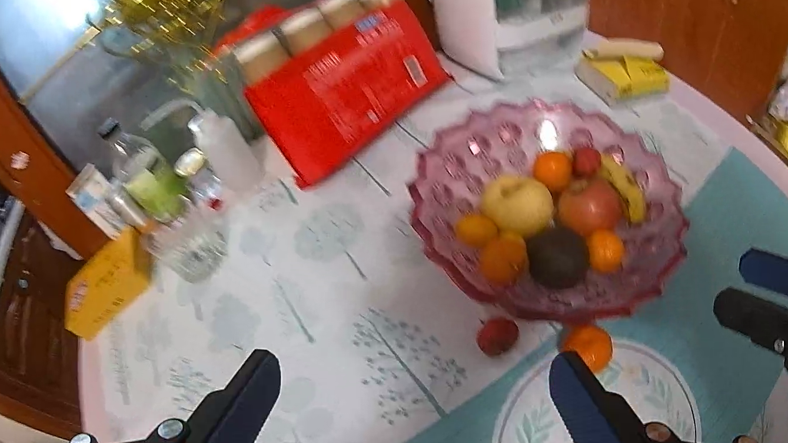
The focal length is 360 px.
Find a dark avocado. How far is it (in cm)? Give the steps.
Location: (557, 259)
Edge pixels: (555, 225), (560, 290)
Size in the image = √((560 - 555)² + (290 - 225)²) = 65 px
Real size ≈ 5.4 cm
Distance from the camera = focal length · real size / size in the image = 360 · 5.4 / 65 = 29.9 cm
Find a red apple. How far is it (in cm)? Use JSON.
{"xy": [589, 206], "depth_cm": 31.2}
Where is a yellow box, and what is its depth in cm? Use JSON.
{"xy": [106, 282], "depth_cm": 38.9}
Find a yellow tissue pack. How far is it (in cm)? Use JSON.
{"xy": [624, 72], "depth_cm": 42.6}
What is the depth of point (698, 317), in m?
0.283
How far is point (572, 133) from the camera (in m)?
0.380
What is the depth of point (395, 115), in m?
0.475
